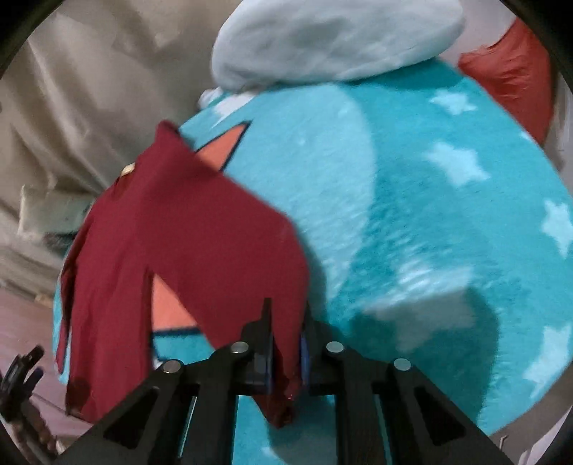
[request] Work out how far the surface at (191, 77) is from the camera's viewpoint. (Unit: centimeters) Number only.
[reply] 32.8
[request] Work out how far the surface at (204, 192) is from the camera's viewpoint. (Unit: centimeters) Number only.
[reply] 20.0
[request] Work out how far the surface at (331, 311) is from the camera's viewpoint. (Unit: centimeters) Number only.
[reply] 12.7
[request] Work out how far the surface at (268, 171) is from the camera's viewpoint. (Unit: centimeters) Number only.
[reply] 18.8
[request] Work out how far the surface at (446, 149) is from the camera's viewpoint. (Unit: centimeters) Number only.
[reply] 12.8
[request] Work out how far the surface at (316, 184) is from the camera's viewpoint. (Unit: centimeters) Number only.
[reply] 16.4
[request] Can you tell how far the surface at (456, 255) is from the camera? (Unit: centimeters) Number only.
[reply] 10.5
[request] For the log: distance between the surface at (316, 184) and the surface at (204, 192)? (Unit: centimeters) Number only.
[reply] 10.9
